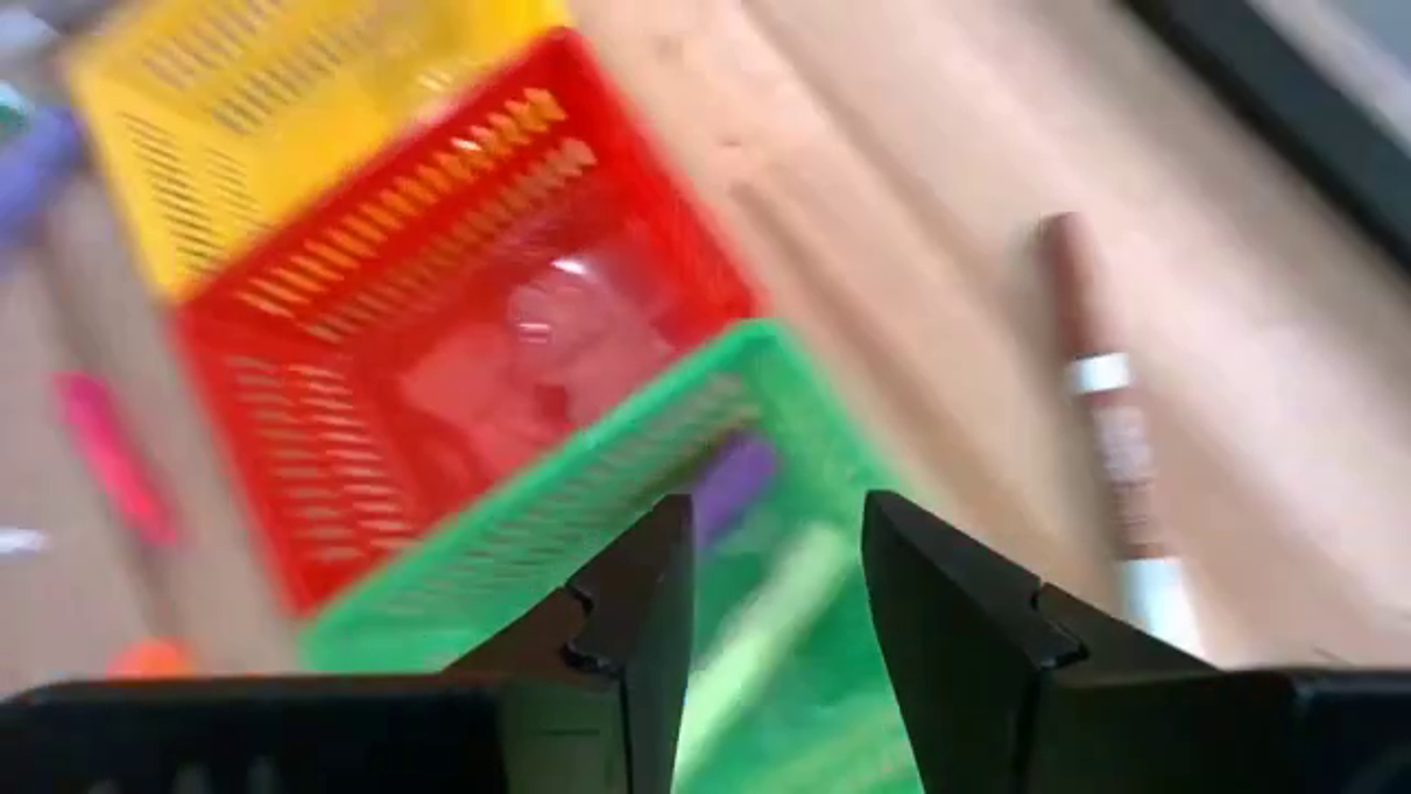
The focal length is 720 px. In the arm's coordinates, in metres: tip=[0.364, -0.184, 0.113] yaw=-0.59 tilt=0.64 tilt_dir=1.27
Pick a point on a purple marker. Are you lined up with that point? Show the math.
Purple marker: at (737, 477)
Spot straight below the gripper: (827, 547)
Offset right in the picture ≈ -0.026 m
Offset up in the picture ≈ 0.020 m
Picture right, in the arm's axes = (cos(yaw), sin(yaw)) = (cos(-0.59), sin(-0.59)) = (0.831, -0.556)
Picture up, in the arm's axes = (-sin(yaw), cos(yaw)) = (0.556, 0.831)
Move = offset right × picture right + offset up × picture up = -0.026 × (0.831, -0.556) + 0.020 × (0.556, 0.831) = (-0.010, 0.031) m
Target = tip + move = (0.364, -0.184) + (-0.010, 0.031) = (0.354, -0.153) m
Length of the move = √((-0.010)² + 0.031²) = 0.033 m
Lined up (within 0.02 m)? 0.033 ≥ 0.02, so no
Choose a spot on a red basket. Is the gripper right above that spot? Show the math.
Red basket: at (468, 301)
Spot straight below the gripper: (827, 547)
Offset right in the picture ≈ -0.127 m
Offset up in the picture ≈ 0.088 m
Picture right, in the arm's axes = (cos(yaw), sin(yaw)) = (cos(-0.59), sin(-0.59)) = (0.831, -0.556)
Picture up, in the arm's axes = (-sin(yaw), cos(yaw)) = (0.556, 0.831)
Move = offset right × picture right + offset up × picture up = -0.127 × (0.831, -0.556) + 0.088 × (0.556, 0.831) = (-0.057, 0.144) m
Target = tip + move = (0.364, -0.184) + (-0.057, 0.144) = (0.307, -0.040) m
Length of the move = √((-0.057)² + 0.144²) = 0.155 m
Lined up (within 0.02 m)? 0.155 ≥ 0.02, so no
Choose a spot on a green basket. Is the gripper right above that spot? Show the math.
Green basket: at (428, 607)
Spot straight below the gripper: (827, 547)
Offset right in the picture ≈ -0.115 m
Offset up in the picture ≈ -0.017 m
Picture right, in the arm's axes = (cos(yaw), sin(yaw)) = (cos(-0.59), sin(-0.59)) = (0.831, -0.556)
Picture up, in the arm's axes = (-sin(yaw), cos(yaw)) = (0.556, 0.831)
Move = offset right × picture right + offset up × picture up = -0.115 × (0.831, -0.556) + (-0.017) × (0.556, 0.831) = (-0.105, 0.050) m
Target = tip + move = (0.364, -0.184) + (-0.105, 0.050) = (0.259, -0.134) m
Length of the move = √((-0.105)² + 0.050²) = 0.116 m
Lined up (within 0.02 m)? 0.116 ≥ 0.02, so no
